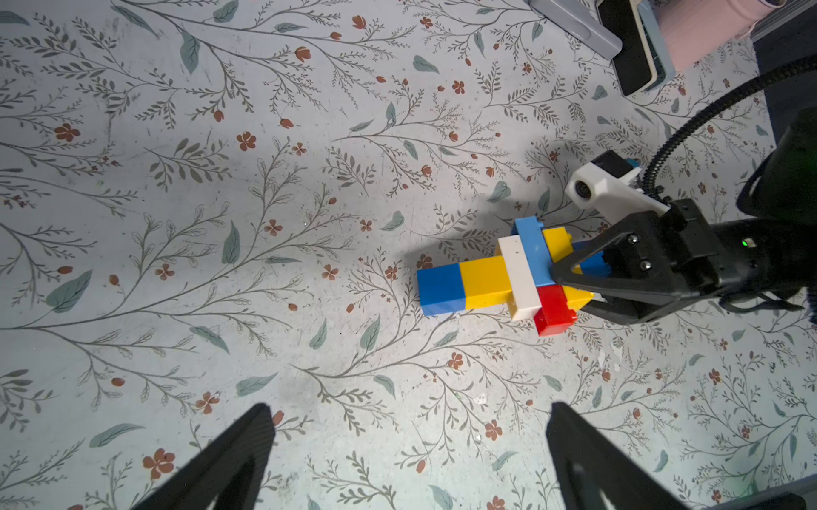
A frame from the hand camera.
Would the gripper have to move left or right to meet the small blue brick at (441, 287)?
Should be right.
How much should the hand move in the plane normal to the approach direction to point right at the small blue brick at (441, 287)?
Shift 0.03 metres right and 0.05 metres down.
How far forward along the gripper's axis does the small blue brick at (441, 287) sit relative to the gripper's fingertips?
0.15 metres more.
